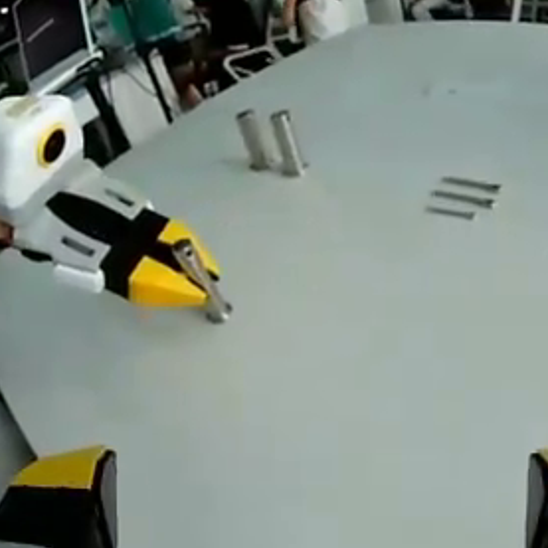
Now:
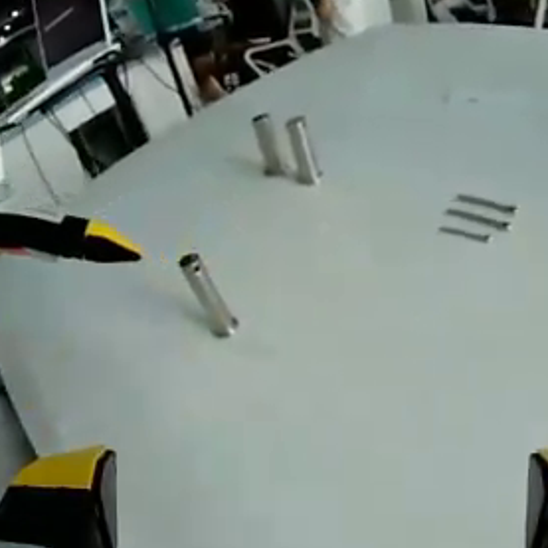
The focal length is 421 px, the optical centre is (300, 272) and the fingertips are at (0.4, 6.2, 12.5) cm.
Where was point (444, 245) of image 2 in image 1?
[431, 227]
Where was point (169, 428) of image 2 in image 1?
[167, 417]
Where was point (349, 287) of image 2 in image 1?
[339, 270]
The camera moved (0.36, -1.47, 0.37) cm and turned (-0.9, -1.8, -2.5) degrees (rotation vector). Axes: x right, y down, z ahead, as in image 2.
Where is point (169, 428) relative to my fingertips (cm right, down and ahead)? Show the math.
In image 1: (167, 417)
Lens distortion: too large to triangulate
Depth by eye ≈ 22.7 cm
Right of the camera ≈ -7.7 cm
Down from the camera ≈ 9.1 cm
From the fingertips = (right, down, depth) − fingertips = (-7.7, 9.1, 22.7) − (0.4, 6.2, 12.5) = (-8.1, 2.9, 10.2) cm
Between the fingers? no
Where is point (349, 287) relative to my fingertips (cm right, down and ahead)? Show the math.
In image 1: (339, 270)
Lens distortion: small
Without the rotation = (339, 270) rotated by (0.9, 1.8, 2.5) degrees = (353, 265)
Shift in y = 265 − 287 = -22 px
Pixels from centre = 265 − 272 = -7 px
Depth = (focal length × move down − pixels from centre × move ahead) ÷ shift = (421 × (-1.47) − (-7) × 0.37) ÷ (-22) = (-618.87 − (-2.59)) ÷ (-22) = -616.28 ÷ (-22) = 28.0 cm
Right of the camera = (x − centre x) × depth ÷ focal length = (349 − 300) × 28.0 ÷ 421 = 3.3 cm
Down from the camera = (y − centre y) × depth ÷ focal length = (287 − 272) × 28.0 ÷ 421 = 1.0 cm
From the fingertips = (right, down, depth) − fingertips = (3.3, 1.0, 28.0) − (0.4, 6.2, 12.5) = (2.9, -5.2, 15.5) cm
Between the fingers? no
